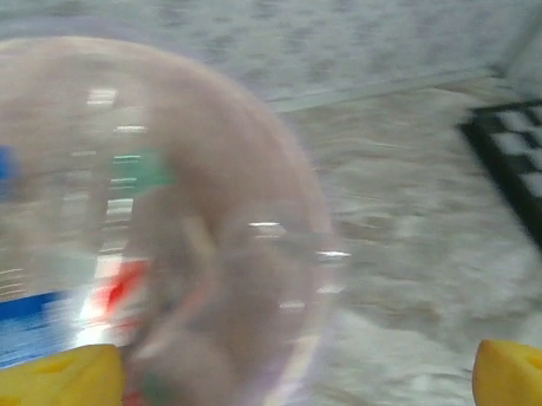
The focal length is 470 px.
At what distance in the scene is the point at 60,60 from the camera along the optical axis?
284mm

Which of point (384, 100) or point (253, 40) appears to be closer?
point (253, 40)

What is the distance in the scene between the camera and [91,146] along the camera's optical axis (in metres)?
0.313

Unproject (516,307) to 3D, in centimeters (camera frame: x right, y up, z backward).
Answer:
(32.2, -13.7, -59.4)

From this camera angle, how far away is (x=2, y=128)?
29.4 cm

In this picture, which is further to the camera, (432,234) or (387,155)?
(387,155)

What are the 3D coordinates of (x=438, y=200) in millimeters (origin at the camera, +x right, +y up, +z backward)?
(245, 4, -667)

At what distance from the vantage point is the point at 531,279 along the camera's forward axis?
62.3 centimetres

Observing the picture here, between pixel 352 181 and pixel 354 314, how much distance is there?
0.643 ft

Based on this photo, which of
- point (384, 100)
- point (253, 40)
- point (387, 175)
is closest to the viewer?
point (253, 40)

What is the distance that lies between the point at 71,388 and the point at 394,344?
51.2cm

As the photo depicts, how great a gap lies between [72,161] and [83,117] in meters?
0.030

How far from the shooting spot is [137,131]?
318mm

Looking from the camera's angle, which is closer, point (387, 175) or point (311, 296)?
point (311, 296)

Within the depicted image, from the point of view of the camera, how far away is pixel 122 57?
0.287 metres

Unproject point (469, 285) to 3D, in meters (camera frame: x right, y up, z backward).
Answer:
(0.261, -0.108, -0.600)

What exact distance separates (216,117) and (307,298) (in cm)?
13.4

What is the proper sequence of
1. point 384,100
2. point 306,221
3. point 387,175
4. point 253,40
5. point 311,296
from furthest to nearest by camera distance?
point 384,100
point 387,175
point 253,40
point 306,221
point 311,296

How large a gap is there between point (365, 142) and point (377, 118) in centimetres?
6.0

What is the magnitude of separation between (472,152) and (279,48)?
13.92 inches

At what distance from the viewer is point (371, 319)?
54.9cm

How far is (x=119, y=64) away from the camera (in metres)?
0.287

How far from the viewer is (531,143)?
712mm
